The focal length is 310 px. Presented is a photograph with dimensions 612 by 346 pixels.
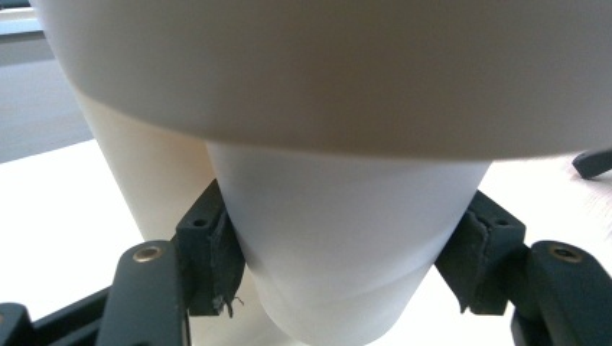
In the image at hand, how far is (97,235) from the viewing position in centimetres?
27.7

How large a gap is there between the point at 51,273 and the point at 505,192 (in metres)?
0.391

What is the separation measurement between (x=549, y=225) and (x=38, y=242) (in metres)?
0.433

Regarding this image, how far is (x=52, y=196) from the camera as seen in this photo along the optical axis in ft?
1.105

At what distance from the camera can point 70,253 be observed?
0.857ft

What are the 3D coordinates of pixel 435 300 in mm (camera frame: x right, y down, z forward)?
(83, 82, 201)

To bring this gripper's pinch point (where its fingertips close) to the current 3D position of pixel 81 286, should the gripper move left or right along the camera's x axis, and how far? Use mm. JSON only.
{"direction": "left", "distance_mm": 177}

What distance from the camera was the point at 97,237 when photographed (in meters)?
0.276

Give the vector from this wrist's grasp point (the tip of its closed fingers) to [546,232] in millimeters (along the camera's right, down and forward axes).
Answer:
(179, 39, 130)

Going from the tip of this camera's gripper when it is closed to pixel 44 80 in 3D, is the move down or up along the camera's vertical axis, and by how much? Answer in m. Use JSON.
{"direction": "up", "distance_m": 0.275}

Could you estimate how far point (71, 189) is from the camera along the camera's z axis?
0.347 m

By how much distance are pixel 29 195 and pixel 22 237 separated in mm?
82

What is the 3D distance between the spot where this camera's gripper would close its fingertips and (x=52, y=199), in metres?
0.355

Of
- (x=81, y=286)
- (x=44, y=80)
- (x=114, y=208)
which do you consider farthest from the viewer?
(x=44, y=80)

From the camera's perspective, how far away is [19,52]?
0.829 meters

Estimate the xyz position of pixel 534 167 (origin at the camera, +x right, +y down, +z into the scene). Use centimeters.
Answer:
(23.1, -0.5, 31.4)

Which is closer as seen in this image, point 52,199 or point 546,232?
point 546,232

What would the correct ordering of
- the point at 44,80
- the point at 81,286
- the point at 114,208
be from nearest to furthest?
1. the point at 81,286
2. the point at 114,208
3. the point at 44,80

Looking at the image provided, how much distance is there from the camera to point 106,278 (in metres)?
0.235

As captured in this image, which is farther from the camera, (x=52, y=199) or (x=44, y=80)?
(x=44, y=80)

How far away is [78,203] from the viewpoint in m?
0.320

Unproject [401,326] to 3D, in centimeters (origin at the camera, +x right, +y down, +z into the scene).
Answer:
(5.8, 9.3, 18.9)

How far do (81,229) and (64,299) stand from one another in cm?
8.0

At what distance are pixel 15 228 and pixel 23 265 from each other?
0.221 ft

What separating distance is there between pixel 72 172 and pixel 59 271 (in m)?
0.179

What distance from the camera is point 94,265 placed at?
0.247m
